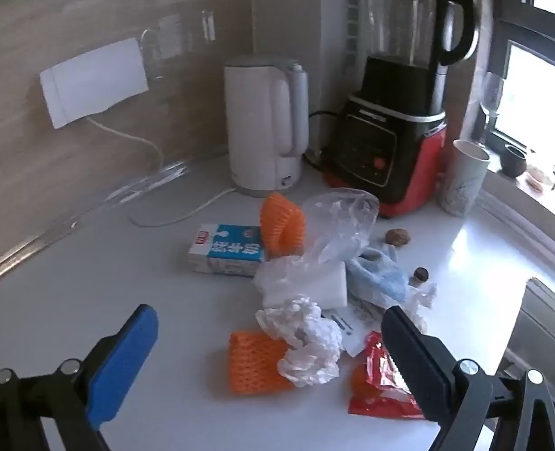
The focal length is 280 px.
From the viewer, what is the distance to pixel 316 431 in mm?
223

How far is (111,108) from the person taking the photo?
1.351ft

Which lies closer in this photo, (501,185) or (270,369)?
(270,369)

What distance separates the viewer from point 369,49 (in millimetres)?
396

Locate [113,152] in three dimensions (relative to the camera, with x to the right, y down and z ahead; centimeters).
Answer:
(-32.3, -14.8, 46.2)

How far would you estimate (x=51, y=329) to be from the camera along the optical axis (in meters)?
0.29

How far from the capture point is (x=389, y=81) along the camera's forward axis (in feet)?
1.24

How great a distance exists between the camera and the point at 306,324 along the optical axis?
0.761ft

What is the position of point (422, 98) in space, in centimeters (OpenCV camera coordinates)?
(23.3, -20.6, 36.4)

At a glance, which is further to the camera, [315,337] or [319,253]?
[319,253]

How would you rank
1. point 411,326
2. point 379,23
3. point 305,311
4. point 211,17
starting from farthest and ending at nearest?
point 211,17
point 379,23
point 305,311
point 411,326

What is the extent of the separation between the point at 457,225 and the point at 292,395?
1.414ft

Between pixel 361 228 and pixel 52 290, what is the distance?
19.81 inches

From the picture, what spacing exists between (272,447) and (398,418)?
140 millimetres

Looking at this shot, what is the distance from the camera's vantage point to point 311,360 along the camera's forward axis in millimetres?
241

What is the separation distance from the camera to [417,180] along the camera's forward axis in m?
0.43

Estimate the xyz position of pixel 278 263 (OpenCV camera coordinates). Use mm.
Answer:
(1, 41, 299)

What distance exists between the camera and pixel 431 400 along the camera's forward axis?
0.06 m

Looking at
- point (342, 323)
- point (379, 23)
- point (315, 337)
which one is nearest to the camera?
point (315, 337)

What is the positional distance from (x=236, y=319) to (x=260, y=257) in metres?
0.09

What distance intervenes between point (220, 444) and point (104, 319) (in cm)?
23.7

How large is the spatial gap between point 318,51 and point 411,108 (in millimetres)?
204

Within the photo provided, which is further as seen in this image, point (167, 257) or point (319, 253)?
point (167, 257)
